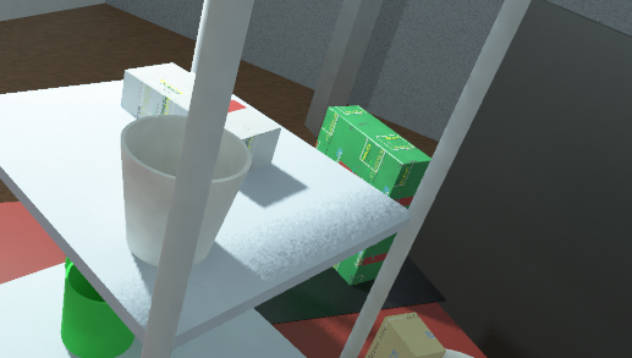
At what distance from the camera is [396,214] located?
0.546 metres

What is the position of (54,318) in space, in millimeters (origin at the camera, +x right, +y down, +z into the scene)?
(-302, 161, 623)

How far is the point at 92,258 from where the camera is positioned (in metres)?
0.372

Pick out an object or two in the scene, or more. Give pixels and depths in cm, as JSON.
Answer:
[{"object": "cup", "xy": [157, 187], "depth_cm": 34.1}]

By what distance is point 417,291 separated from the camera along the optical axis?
90.2cm

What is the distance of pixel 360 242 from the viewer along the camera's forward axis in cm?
48.7

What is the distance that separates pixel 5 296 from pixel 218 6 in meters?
0.557

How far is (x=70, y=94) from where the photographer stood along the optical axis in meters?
0.559

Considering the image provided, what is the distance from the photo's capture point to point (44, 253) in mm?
723

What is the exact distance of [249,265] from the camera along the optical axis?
417mm

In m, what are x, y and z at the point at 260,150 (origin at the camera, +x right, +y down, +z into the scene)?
(-0.053, -0.026, 0.529)

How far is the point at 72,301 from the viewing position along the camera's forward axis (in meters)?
0.559
